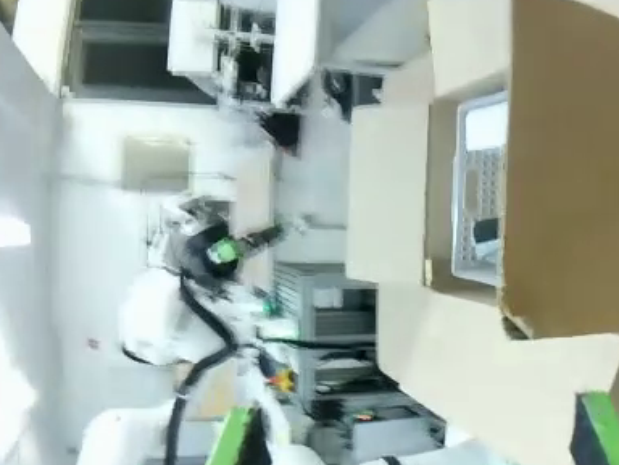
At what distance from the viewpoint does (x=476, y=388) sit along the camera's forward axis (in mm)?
559

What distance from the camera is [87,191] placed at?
570.2cm

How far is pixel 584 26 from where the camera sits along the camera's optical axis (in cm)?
36.9

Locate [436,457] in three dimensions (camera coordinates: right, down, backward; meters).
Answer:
(0.219, 0.404, -0.972)

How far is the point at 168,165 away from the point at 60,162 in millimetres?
1147

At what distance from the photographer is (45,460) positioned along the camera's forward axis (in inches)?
186.27

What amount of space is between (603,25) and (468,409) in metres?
0.39

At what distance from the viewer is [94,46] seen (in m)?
5.74

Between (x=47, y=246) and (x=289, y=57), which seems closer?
(x=289, y=57)

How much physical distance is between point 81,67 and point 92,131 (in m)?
0.72

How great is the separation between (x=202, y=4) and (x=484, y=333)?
16.736 ft

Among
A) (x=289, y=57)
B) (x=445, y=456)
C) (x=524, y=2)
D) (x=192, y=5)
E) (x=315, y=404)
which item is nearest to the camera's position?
(x=524, y=2)

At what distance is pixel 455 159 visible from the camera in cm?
72.4

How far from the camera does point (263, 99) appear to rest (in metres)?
4.75

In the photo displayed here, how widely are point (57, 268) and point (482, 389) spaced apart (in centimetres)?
577.4

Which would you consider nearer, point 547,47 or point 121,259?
point 547,47

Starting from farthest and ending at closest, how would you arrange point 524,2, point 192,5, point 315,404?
point 192,5, point 315,404, point 524,2

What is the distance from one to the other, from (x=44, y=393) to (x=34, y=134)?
93.29 inches

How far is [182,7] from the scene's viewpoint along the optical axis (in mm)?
5006

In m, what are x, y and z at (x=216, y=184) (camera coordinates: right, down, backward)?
(-0.968, -0.492, -6.002)

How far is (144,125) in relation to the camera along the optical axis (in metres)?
5.84

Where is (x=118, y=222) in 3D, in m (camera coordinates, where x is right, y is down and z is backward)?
(-1.964, -0.114, -5.774)

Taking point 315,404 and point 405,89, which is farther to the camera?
point 315,404
